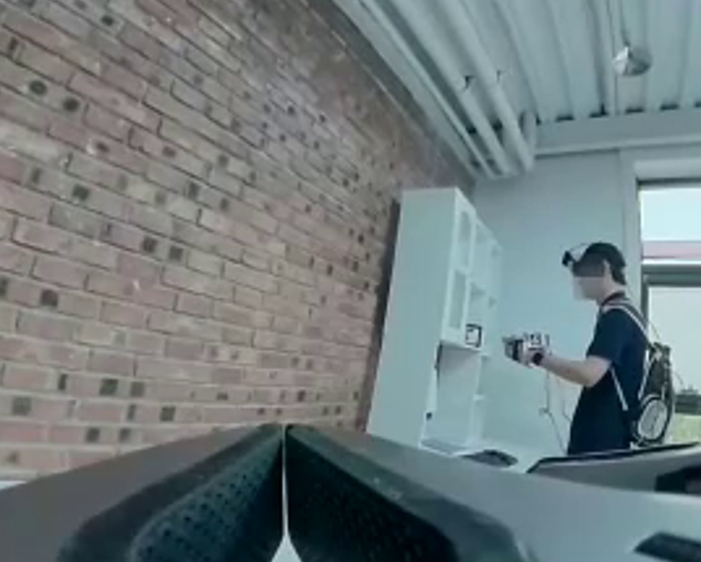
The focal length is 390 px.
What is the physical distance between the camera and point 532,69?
7.280 feet

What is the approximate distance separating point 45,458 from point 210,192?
0.762m

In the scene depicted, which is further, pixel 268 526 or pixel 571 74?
pixel 571 74

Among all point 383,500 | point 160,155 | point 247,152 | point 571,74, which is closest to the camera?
point 383,500

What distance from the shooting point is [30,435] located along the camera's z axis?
2.077ft

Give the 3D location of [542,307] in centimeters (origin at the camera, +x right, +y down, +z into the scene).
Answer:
(126.4, 18.5, 256.2)

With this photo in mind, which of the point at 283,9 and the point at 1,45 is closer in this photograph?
the point at 1,45

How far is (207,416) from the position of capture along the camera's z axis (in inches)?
40.63

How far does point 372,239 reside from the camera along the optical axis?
170.9 centimetres

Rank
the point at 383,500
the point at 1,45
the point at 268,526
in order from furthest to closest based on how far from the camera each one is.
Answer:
the point at 1,45 → the point at 268,526 → the point at 383,500

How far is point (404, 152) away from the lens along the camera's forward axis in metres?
1.949

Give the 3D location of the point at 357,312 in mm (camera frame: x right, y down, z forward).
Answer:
(29, 130, 1637)

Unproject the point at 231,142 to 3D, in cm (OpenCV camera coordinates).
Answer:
(-32.9, -39.2, 103.1)

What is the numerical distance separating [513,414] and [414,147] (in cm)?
175.0

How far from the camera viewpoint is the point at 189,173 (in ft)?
3.038

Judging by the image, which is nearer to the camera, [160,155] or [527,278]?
[160,155]

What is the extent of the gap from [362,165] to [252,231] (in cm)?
68.7

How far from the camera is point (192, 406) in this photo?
985 mm

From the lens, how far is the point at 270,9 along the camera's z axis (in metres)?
1.120

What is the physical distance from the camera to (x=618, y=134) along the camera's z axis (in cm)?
244.4

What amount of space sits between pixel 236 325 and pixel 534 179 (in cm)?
250.1

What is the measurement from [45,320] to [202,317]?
40.7cm

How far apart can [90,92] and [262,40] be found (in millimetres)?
630
